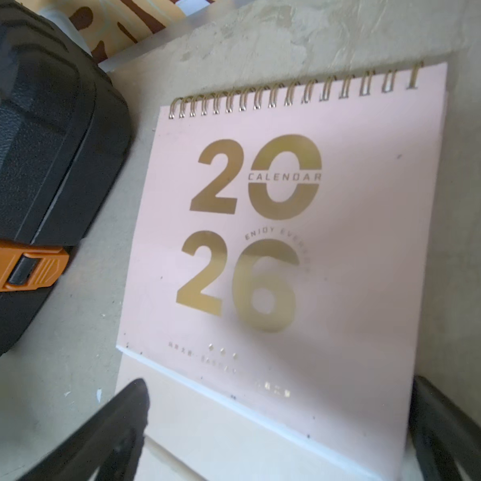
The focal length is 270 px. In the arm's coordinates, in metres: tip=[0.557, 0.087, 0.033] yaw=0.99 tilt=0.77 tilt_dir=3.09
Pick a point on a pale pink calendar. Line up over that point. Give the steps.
Pale pink calendar: pixel (279, 251)
Spot straight below the gripper: (298, 378)
Gap right in the image ≈ -0.008 m
Gap up in the image ≈ 0.050 m
Image right, in the arm's axes = (cos(yaw), sin(yaw)) = (cos(0.99), sin(0.99)) = (0.549, 0.836)
Image up, in the arm's axes = (-sin(yaw), cos(yaw)) = (-0.836, 0.549)
Move = gap right · image right + gap up · image up = -0.008 · (0.549, 0.836) + 0.050 · (-0.836, 0.549) = (-0.046, 0.021) m
Target = tip + move = (0.557, 0.087) + (-0.046, 0.021) = (0.511, 0.108) m
Length of the move = √((-0.046)² + 0.021²) = 0.051 m
Lined up before the move (within 0.02 m)? 0.051 ≥ 0.02, so no
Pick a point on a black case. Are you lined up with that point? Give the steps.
Black case: pixel (19, 157)
Spot straight below the gripper: (298, 378)
Gap right in the image ≈ -0.149 m
Gap up in the image ≈ 0.101 m
Image right, in the arm's axes = (cos(yaw), sin(yaw)) = (cos(0.99), sin(0.99)) = (0.549, 0.836)
Image up, in the arm's axes = (-sin(yaw), cos(yaw)) = (-0.836, 0.549)
Move = gap right · image right + gap up · image up = -0.149 · (0.549, 0.836) + 0.101 · (-0.836, 0.549) = (-0.166, -0.069) m
Target = tip + move = (0.557, 0.087) + (-0.166, -0.069) = (0.391, 0.018) m
Length of the move = √((-0.166)² + (-0.069)²) = 0.180 m
Lined up (within 0.02 m)? 0.180 ≥ 0.02, so no
